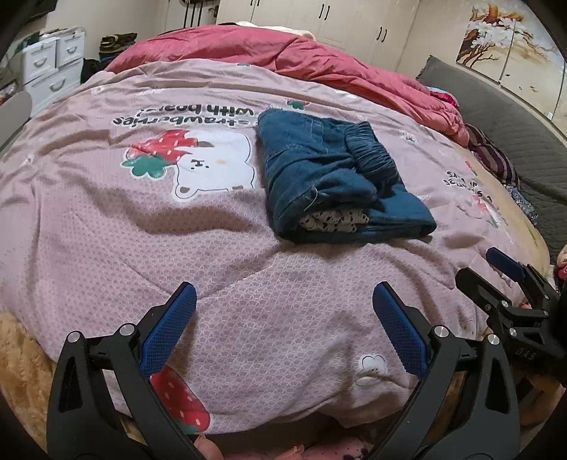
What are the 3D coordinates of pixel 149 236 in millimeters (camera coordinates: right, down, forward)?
(-97, 8, 137)

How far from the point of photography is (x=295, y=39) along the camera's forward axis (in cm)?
63.3

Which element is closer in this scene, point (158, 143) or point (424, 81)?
point (158, 143)

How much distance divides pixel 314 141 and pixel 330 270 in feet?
0.386

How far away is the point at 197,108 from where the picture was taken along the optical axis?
0.905 ft

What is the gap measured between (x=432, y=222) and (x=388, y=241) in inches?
2.34

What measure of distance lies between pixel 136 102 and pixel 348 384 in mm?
456

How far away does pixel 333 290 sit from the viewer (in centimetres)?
14.1

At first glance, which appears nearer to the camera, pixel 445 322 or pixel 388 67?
pixel 445 322

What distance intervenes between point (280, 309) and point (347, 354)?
54 millimetres

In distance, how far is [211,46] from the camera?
0.538 metres

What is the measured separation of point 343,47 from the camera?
6.340ft

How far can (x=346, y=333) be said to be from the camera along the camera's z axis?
12.4cm

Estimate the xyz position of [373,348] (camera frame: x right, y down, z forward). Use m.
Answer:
(0.062, 0.084, 0.123)

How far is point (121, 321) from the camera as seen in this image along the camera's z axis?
0.326ft

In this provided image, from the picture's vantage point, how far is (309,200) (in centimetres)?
13.8

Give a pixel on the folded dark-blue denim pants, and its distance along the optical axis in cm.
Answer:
(329, 184), 13.9 cm

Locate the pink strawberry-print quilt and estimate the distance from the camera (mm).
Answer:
(106, 219), 132 mm

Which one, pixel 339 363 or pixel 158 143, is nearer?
pixel 339 363
